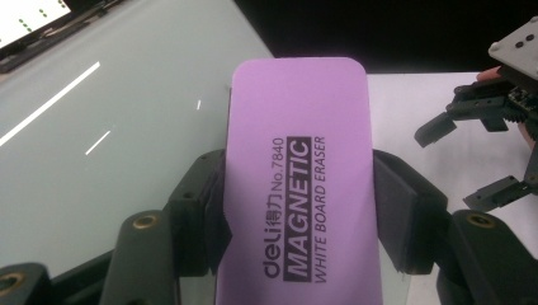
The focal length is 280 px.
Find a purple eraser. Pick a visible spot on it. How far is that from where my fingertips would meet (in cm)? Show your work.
Where the fingertips would meet: pixel (292, 170), depth ≈ 11.4 cm
Purple eraser: pixel (301, 257), depth ≈ 7.6 cm
Ahead = object depth − fingertip depth = 7.6 − 11.4 = -3.8 cm
Right of the fingertips ≈ -0.1 cm
Down from the fingertips ≈ 2.1 cm
Distance = √(ahead² + right² + down²) = √((-3.8)² + (-0.1)² + 2.1²) = 4.3 cm
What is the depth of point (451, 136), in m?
0.354
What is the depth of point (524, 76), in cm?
20.8
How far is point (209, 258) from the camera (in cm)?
7.0
